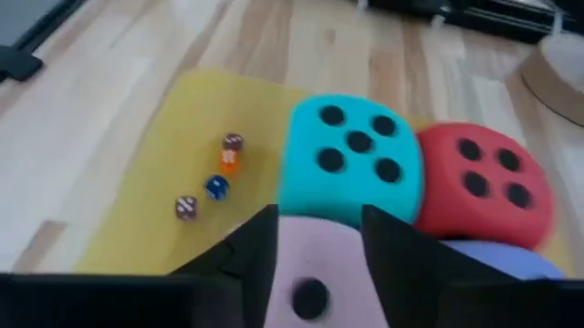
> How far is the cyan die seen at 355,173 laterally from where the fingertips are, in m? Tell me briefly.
Just about 0.023 metres to the right.
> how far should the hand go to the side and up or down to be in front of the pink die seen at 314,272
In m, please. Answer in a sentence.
It needs 0.001 metres to the left and 0.032 metres down.
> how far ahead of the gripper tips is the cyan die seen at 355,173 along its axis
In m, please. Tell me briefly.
Roughly 0.052 metres ahead of the tips.
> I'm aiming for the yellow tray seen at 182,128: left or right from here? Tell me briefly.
From what I can see, left.
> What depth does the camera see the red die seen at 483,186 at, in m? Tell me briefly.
Estimated at 0.167 metres.
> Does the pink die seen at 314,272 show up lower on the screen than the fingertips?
Yes.
